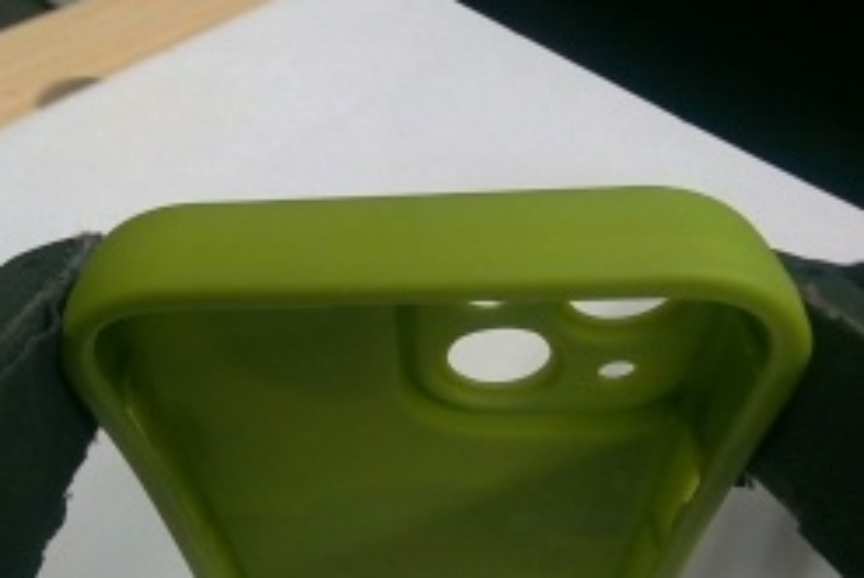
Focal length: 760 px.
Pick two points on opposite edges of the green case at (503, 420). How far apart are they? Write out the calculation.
Real size ≈ 7.1 cm
Opposite edges: (103, 420), (771, 420)
Apparent size = 771 - 103 = 668 px
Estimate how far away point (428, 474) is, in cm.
9.9
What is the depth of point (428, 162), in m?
0.404
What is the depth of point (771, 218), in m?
0.420
